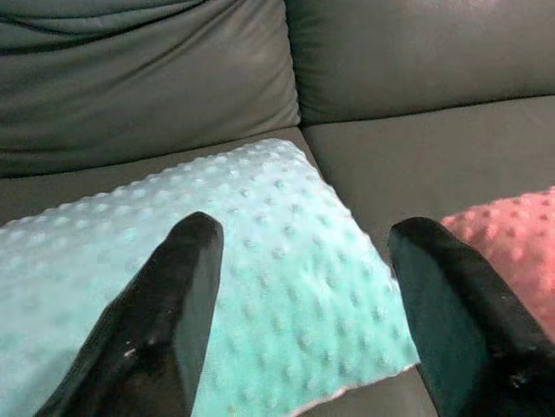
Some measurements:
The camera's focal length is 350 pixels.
Seen from the camera, which is farther off, the point at (238, 130) or the point at (254, 145)?
=> point at (238, 130)
What depth would a depth sensor at the camera report for the point at (398, 43), in centimeters? Just the number.
=> 47.1
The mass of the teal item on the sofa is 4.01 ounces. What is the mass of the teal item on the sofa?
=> The mass of the teal item is 4.01 ounces.
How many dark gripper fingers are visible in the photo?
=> Two gripper fingers.
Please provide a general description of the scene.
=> The photo shows a grayish sofa with back and seat cushions. A large teal item with a raised dot texture lies on the seat, and part of a similar coral-red item is visible at the right. Two dark gripper fingers extend into the foreground.
How far off is the point at (453, 179) from whoever took this picture, in centimeters? Just the number.
=> 42.9
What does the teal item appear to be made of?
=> It appears to be made of soft, plush fabric.
Looking at this photo, is the pillow at (286, 287) or the point at (523, 314) farther from where the picture was taken?
=> pillow at (286, 287)
